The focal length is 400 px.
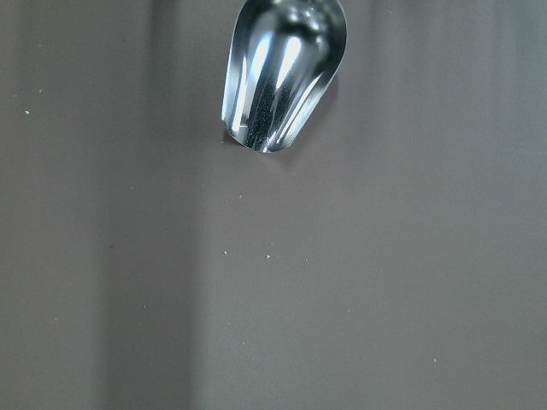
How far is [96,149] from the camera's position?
14.52 inches

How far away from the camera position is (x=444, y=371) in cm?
38.2

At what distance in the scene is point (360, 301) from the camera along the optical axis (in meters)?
0.379

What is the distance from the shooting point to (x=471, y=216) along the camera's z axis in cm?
38.1

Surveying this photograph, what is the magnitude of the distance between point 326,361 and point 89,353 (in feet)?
0.737

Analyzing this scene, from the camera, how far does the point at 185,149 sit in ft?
1.219

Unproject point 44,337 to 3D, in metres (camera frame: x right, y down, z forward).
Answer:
(-0.216, 0.126, 0.369)

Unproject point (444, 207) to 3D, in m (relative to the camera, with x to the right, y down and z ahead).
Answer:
(0.164, 0.004, 0.380)

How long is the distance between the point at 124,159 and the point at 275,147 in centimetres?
14.2

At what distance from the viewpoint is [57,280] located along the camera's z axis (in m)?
0.369

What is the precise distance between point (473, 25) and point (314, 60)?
16.6 cm

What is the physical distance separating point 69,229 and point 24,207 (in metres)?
0.046

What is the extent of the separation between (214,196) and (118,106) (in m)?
0.123

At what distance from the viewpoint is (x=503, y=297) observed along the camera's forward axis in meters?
0.383

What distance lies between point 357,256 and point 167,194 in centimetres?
19.0

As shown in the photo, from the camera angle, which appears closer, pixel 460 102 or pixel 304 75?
pixel 304 75

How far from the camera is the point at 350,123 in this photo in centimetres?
37.6

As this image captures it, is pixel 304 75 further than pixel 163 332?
No

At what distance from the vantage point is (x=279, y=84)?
0.350 meters

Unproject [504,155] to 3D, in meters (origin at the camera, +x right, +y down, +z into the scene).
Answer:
(0.222, -0.047, 0.381)
